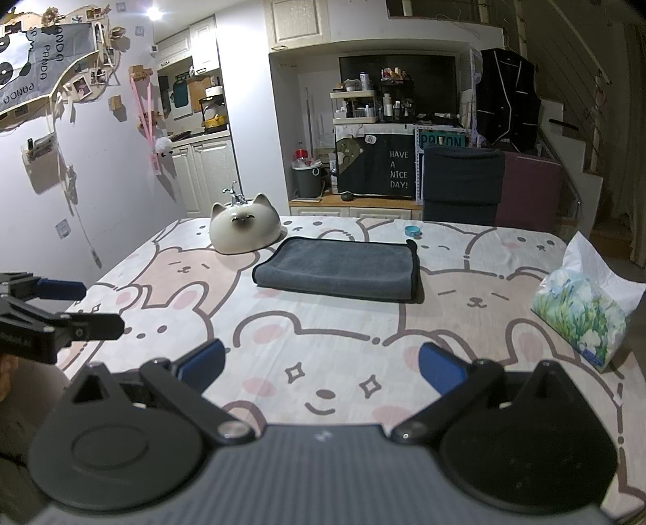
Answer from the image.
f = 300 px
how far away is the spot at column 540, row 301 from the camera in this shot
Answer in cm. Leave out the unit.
39.4
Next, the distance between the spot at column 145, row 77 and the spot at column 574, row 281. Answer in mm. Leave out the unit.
1539
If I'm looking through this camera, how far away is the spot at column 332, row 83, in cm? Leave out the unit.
219.3
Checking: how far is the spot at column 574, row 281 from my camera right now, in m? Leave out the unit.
0.338
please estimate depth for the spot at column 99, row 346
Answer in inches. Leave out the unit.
17.5
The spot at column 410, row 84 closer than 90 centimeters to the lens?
No.
